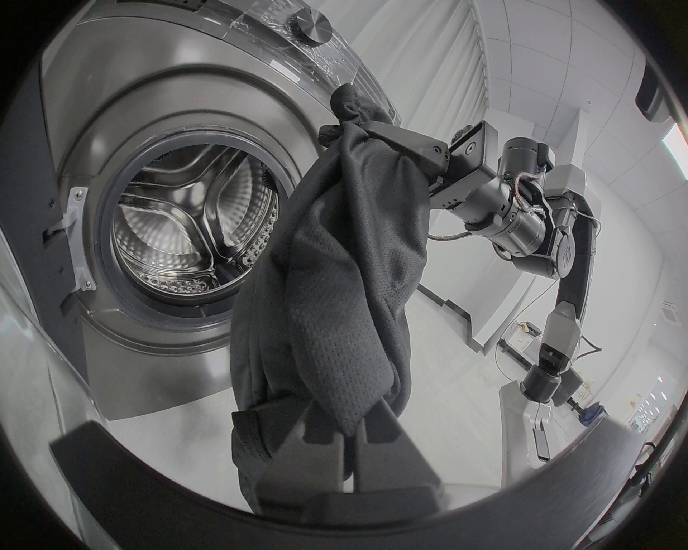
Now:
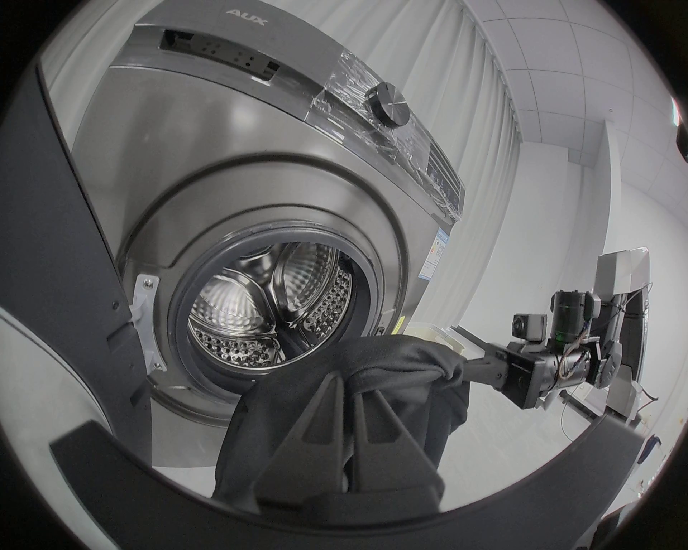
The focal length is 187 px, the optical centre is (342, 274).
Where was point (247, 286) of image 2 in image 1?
[182, 220]
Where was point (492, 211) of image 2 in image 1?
hidden
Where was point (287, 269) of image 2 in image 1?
[222, 202]
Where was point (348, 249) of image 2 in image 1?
[263, 157]
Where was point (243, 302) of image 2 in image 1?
[179, 239]
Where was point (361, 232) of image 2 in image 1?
[277, 141]
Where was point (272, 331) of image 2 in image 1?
[210, 268]
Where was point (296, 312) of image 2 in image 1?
[233, 247]
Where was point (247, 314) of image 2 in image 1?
[184, 251]
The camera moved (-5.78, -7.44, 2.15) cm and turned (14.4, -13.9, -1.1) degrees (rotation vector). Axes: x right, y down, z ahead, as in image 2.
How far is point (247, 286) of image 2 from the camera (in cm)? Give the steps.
Same point in image 1: (182, 220)
Lens distortion: too large to triangulate
Estimated depth ≈ 51.0 cm
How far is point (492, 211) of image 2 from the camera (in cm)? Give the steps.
Same point in image 1: hidden, so can't triangulate
Estimated depth ≈ 147.5 cm
